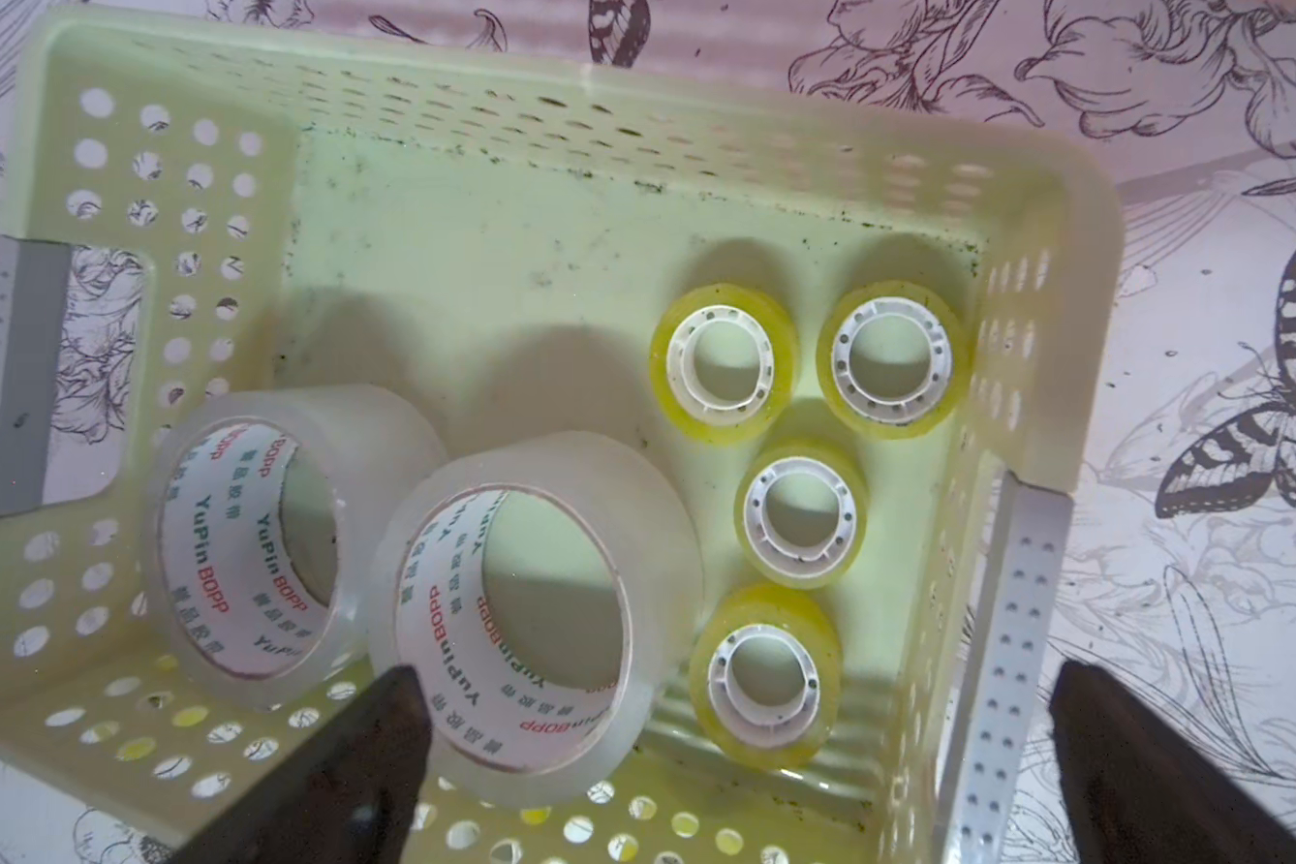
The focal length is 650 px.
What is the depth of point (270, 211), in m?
0.258
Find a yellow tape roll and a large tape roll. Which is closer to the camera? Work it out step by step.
Yellow tape roll: at (769, 736), depth ≈ 21.1 cm
Large tape roll: at (259, 627), depth ≈ 24.0 cm
Comparison: 21.1 < 24.0
Closer to the camera: yellow tape roll
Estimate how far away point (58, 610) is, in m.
0.215
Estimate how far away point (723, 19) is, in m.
0.229
